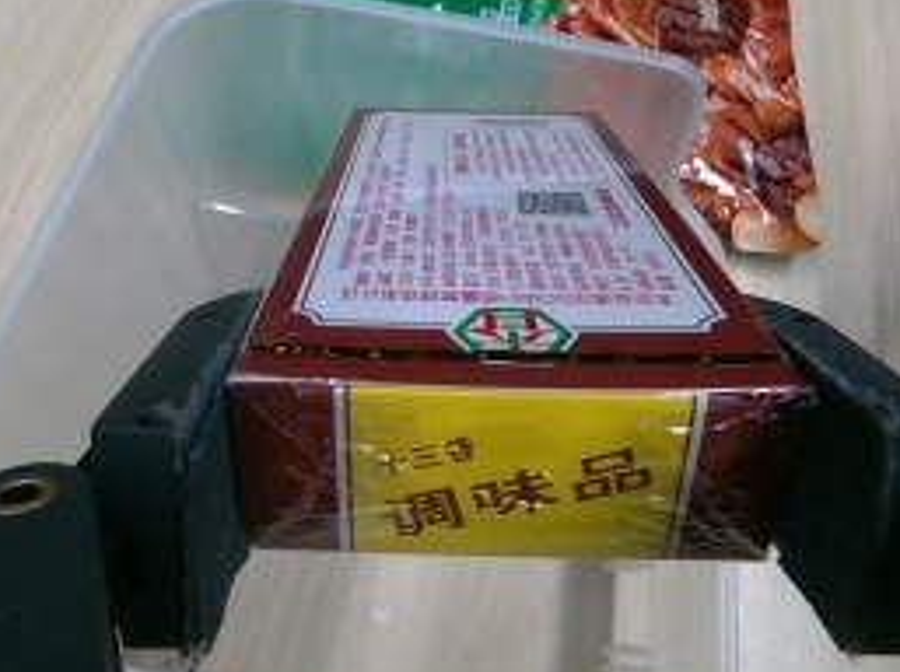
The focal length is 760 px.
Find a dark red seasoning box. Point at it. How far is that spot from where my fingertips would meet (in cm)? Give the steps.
Where the fingertips would meet: pixel (492, 348), depth ≈ 11.4 cm
Dark red seasoning box: pixel (516, 390), depth ≈ 7.4 cm
Forward = object depth − fingertip depth = 7.4 − 11.4 = -4.0 cm
Right of the fingertips ≈ -0.1 cm
Down from the fingertips ≈ 0.1 cm
Straight-line distance = √(forward² + right² + down²) = √((-4.0)² + (-0.1)² + 0.1²) = 4.0 cm
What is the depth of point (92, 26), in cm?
29.1
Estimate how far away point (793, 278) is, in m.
0.257
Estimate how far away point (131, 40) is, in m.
0.289
